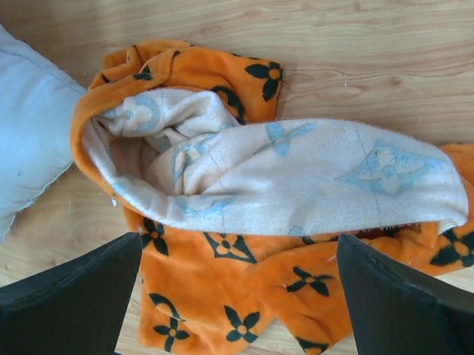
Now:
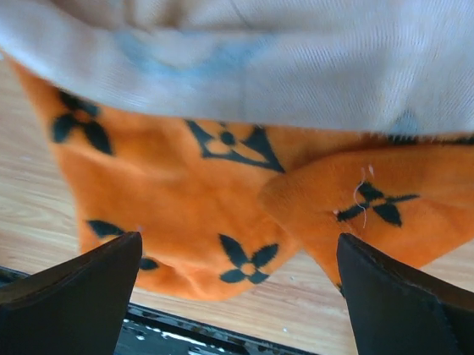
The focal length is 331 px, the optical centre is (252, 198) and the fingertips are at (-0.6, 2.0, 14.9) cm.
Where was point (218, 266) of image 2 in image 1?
[224, 329]
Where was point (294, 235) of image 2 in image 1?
[267, 304]
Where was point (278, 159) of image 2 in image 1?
[253, 256]
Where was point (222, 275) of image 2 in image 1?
[227, 336]
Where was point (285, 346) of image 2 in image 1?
out of view
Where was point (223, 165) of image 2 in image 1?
[226, 261]
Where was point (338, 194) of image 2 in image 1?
[284, 275]
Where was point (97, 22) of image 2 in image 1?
[167, 194]
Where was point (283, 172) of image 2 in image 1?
[256, 263]
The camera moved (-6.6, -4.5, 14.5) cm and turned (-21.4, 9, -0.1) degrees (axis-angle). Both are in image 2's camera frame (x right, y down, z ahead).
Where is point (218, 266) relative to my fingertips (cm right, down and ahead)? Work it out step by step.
Same point in image 1: (224, 329)
Lens distortion: small
Without the rotation = (224, 329) rotated by (21.4, -9, 0.1) degrees = (174, 200)
Shift in y = 200 - 266 = -66 px
Pixels from centre = 200 - 198 = 2 px
Depth = (focal length * move down - pixels from centre * move ahead) / shift = (331 * (-4.5) - 2 * 14.5) / (-66) = (-1489.5 - 29) / (-66) = -1518.5 / (-66) = 23.0 cm
Right of the camera = (x - centre x) * depth / focal length = (218 - 252) * 23.0 / 331 = -2.4 cm
Down from the camera = (y - centre y) * depth / focal length = (266 - 198) * 23.0 / 331 = 4.7 cm
From the fingertips = (right, down, depth) - fingertips = (-2.4, 4.7, 23.0) - (-0.6, 2.0, 14.9) = (-1.8, 2.7, 8.1) cm
Between the fingers? no
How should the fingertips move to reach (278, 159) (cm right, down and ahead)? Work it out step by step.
Same point in image 1: (253, 256)
Lens distortion: small
Without the rotation = (253, 256) rotated by (21.4, -9, 0.1) degrees = (200, 131)
Shift in x = 200 - 278 = -78 px
Pixels from centre = 200 - 252 = -52 px
Depth = (focal length * move right - pixels from centre * move ahead) / shift = (331 * (-6.6) - (-52) * 14.5) / (-78) = (-2184.6 - (-754)) / (-78) = -1430.6 / (-78) = 18.3 cm
Right of the camera = (x - centre x) * depth / focal length = (278 - 252) * 18.3 / 331 = 1.4 cm
Down from the camera = (y - centre y) * depth / focal length = (159 - 198) * 18.3 / 331 = -2.2 cm
From the fingertips = (right, down, depth) - fingertips = (1.4, -2.2, 18.3) - (-0.6, 2.0, 14.9) = (2.0, -4.2, 3.4) cm
Between the fingers? no
